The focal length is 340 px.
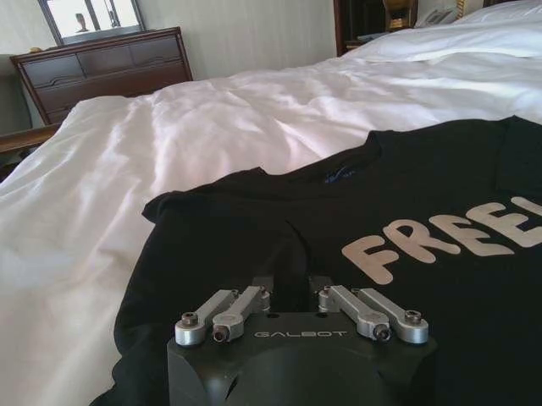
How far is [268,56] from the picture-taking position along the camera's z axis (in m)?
3.231

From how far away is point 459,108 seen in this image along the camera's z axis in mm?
510

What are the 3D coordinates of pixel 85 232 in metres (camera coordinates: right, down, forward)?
(-0.189, 0.025, 0.337)

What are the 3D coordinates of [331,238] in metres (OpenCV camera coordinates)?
(0.046, 0.024, 0.261)

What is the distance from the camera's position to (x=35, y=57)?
7.446 feet

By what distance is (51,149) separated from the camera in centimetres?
63.0

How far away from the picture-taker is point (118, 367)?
0.181 metres

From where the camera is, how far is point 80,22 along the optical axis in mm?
2614

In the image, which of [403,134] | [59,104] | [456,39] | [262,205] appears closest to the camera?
[262,205]

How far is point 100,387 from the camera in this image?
18.3 cm

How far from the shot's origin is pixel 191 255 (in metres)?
0.252

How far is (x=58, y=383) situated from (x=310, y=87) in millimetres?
808

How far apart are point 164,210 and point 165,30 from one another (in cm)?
264.3

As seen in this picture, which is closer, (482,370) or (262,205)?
(482,370)

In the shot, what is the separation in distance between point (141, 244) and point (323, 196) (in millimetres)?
183

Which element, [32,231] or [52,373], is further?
[32,231]

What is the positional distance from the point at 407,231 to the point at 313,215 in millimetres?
82

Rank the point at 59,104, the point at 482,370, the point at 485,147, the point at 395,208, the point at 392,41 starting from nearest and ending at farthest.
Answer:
the point at 482,370
the point at 395,208
the point at 485,147
the point at 392,41
the point at 59,104

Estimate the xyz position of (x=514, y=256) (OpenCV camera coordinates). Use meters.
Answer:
(0.159, 0.032, 0.218)

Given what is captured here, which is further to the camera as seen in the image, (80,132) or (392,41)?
(392,41)

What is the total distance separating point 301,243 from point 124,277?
14.5 cm

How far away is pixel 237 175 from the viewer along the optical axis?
15.90 inches

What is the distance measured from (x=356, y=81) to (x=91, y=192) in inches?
28.20
